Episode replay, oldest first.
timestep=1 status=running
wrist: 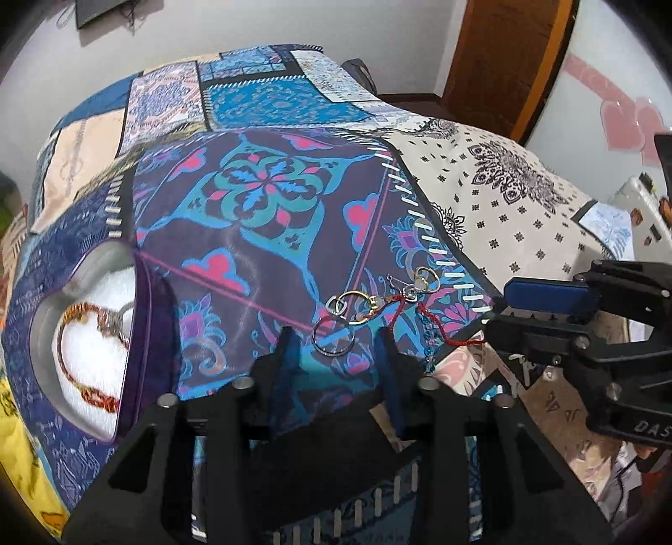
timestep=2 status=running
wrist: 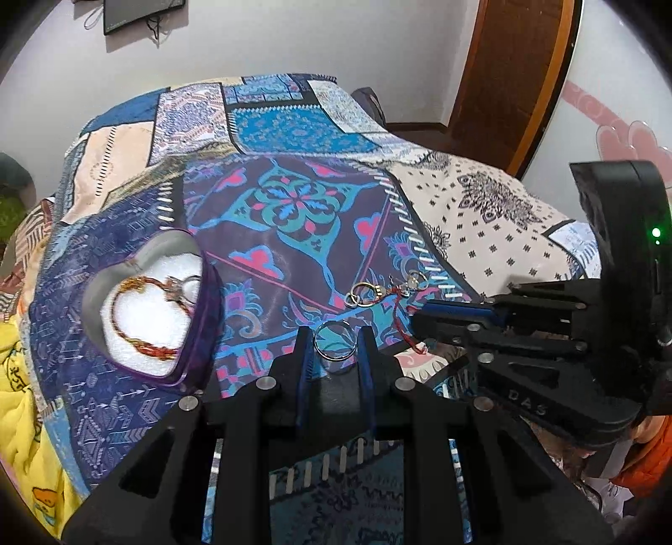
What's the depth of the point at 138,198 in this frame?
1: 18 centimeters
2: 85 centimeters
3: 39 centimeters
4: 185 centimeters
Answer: 1
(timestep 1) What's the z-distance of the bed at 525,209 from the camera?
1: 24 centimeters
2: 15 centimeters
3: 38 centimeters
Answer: 2
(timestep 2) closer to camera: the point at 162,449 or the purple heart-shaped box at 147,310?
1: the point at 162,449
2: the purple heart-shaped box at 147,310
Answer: 1
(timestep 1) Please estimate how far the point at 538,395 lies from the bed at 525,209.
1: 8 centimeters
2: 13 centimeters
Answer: 2
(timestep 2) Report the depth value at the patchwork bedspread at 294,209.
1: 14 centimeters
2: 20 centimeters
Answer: 2
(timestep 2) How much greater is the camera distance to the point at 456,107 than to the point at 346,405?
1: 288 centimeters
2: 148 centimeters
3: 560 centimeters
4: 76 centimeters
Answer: 2
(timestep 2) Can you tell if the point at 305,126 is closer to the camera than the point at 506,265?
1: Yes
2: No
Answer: 2
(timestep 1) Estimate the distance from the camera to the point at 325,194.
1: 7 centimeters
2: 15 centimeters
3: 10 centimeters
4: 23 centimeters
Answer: 2
